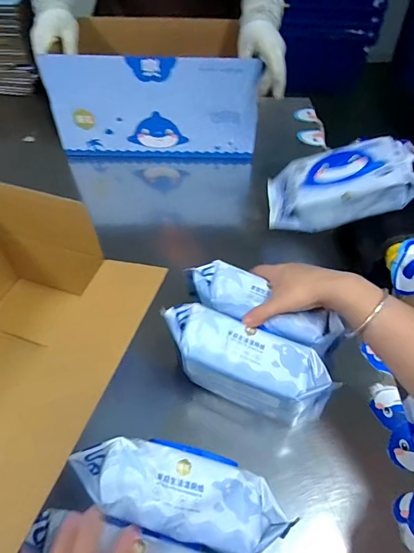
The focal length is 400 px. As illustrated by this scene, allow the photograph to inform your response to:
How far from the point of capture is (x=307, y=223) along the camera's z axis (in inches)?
25.70

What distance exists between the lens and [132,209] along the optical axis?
1.104m

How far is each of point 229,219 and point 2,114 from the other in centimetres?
85.2

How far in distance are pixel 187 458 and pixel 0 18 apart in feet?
3.994

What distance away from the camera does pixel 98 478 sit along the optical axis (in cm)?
38.2

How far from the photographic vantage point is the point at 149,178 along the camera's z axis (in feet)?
3.133

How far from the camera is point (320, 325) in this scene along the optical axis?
0.481 meters

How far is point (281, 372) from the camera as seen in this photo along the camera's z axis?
437mm

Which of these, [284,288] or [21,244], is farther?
[21,244]

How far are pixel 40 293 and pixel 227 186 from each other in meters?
0.538

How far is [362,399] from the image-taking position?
0.532 m

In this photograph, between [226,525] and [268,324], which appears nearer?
[226,525]

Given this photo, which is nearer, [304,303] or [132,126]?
[304,303]

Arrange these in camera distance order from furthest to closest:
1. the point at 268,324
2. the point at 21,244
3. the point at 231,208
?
the point at 231,208 → the point at 21,244 → the point at 268,324

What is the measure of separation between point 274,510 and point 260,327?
0.650 ft

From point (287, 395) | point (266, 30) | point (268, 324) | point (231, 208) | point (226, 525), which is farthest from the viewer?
point (231, 208)

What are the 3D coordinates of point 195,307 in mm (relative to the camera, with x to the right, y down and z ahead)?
(-14, 38, 489)

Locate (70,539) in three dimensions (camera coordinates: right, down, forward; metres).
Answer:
(-0.109, 0.209, 0.316)

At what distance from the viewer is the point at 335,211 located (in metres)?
0.645

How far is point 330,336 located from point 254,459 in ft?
0.776

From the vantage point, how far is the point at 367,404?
53.4 centimetres

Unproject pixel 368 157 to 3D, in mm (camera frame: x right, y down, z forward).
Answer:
(249, -183, 611)

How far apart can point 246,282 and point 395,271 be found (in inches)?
9.41
